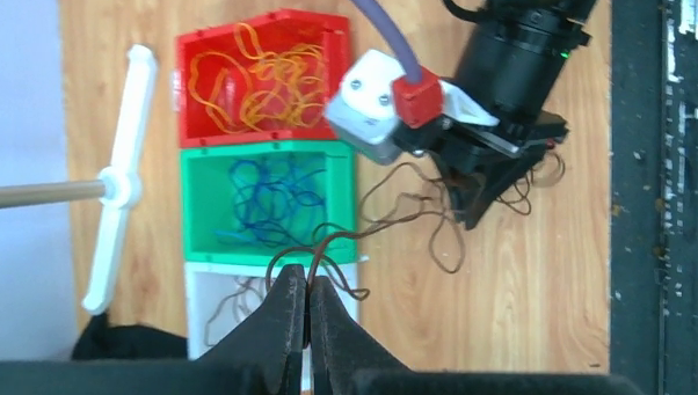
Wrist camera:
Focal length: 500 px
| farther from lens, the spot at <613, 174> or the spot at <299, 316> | the spot at <613, 174> |
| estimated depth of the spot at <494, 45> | 28.5 cm |
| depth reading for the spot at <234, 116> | 58.5 cm |
